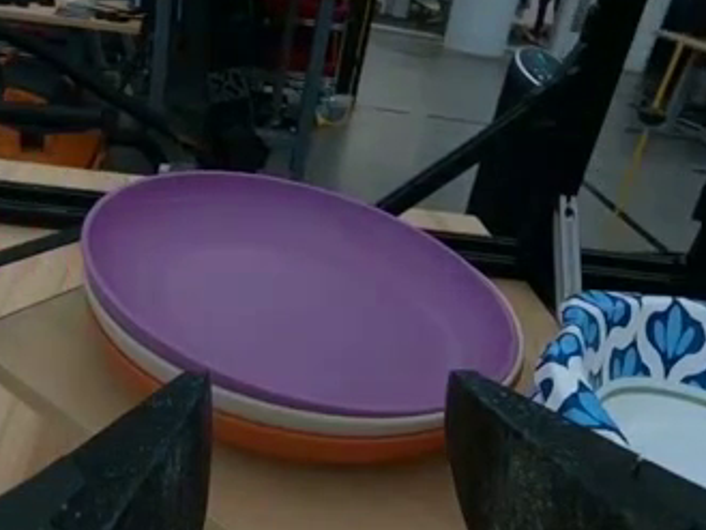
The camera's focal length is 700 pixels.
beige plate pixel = (x=228, y=398)
